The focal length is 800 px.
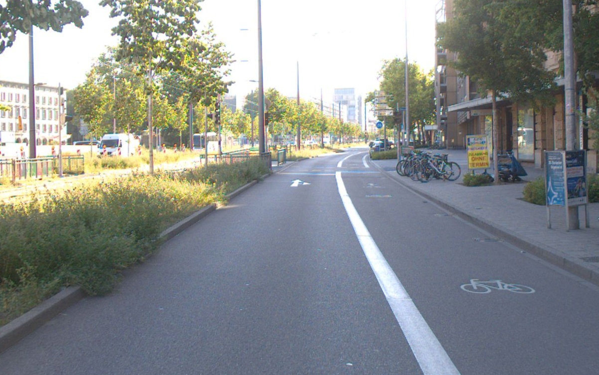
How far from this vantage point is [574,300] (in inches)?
319

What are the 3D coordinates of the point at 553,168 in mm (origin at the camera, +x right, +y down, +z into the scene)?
(4321, -301, 13530)

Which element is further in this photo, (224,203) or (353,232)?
(224,203)

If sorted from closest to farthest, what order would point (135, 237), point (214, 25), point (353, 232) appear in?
point (135, 237) → point (353, 232) → point (214, 25)

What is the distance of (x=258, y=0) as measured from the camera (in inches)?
1671

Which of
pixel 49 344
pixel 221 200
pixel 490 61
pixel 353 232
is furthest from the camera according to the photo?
pixel 490 61

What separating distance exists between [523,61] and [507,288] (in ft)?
68.0

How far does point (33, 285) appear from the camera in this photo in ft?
23.7

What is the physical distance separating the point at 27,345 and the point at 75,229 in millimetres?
2951

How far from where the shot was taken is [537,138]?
123 ft

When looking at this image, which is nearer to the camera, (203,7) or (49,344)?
(49,344)

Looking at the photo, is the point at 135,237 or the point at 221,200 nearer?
the point at 135,237

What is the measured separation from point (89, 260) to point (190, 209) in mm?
8798

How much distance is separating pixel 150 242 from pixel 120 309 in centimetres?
292

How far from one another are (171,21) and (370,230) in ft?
24.7

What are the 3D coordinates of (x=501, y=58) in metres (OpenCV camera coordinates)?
(6.84, -4.16, 26.77)

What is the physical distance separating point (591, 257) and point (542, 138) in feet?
91.0

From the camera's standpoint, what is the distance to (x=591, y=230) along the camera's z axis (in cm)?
1266

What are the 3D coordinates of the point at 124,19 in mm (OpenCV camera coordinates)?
(-4148, -3808, 19037)

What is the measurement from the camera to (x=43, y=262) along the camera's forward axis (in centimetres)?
832

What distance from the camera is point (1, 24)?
9.38m

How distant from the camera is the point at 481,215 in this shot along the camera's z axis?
1631 cm

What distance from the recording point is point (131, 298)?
8057 mm
